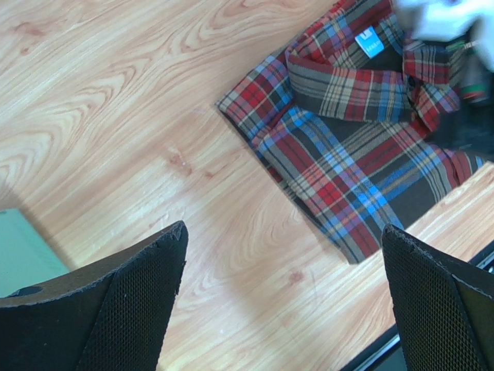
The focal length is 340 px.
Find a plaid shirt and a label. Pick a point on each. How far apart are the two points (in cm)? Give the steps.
Plaid shirt: pixel (332, 111), depth ≈ 31.4 cm
Label: pixel (368, 40), depth ≈ 32.1 cm
Offset across the image ≈ 7.9 cm
Depth offset = 32.1 - 31.4 = 0.7 cm
Total distance = √(offset across the image² + depth offset²) = √(7.9² + 0.7²) = 7.9 cm
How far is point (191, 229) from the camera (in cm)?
33.9
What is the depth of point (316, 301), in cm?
36.2
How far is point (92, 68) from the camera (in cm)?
31.9
